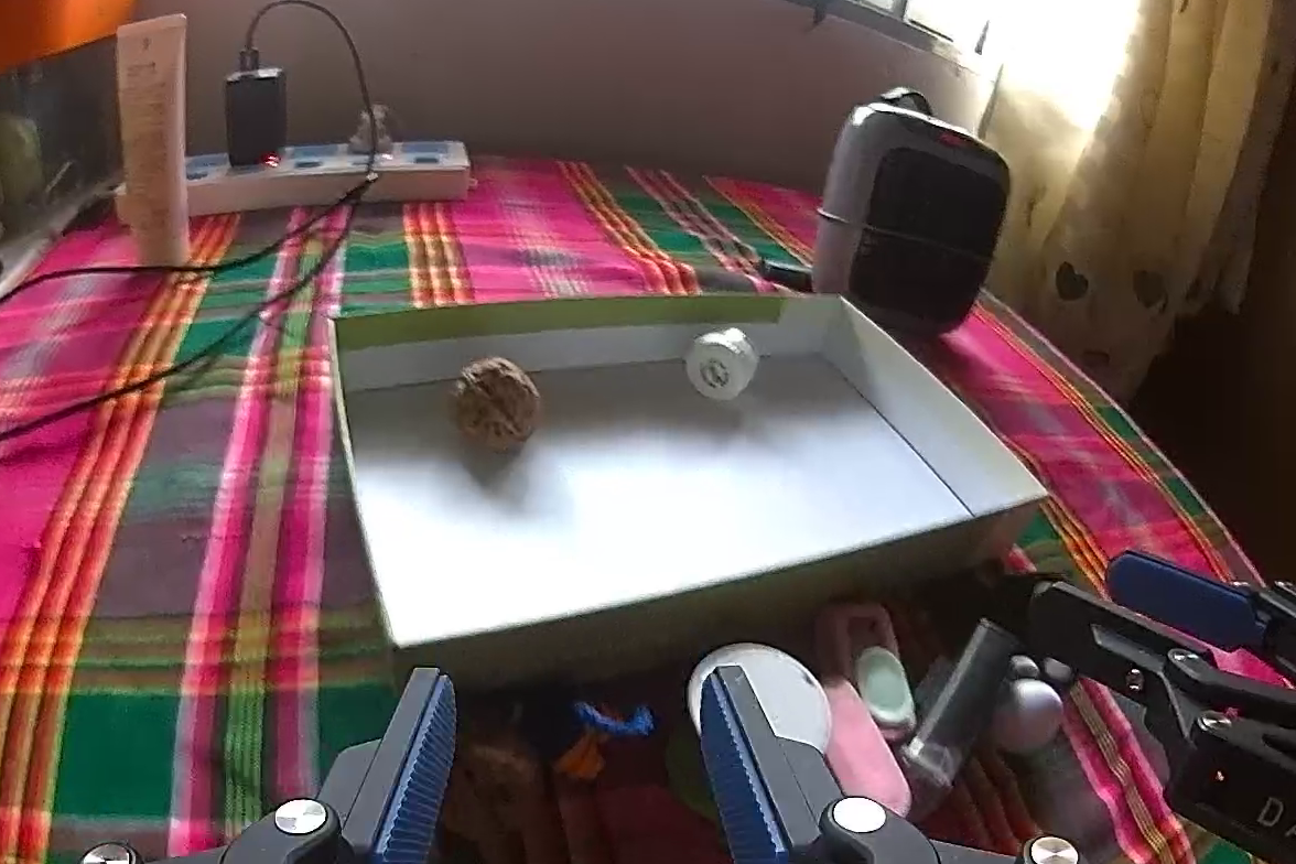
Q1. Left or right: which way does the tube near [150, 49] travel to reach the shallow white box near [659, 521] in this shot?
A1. right

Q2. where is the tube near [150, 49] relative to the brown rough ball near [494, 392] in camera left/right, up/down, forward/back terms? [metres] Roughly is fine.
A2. left by 0.19, up by 0.20, forward by 0.01

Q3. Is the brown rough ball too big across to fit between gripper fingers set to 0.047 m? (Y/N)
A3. N

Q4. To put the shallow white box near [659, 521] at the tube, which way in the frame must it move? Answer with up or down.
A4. up

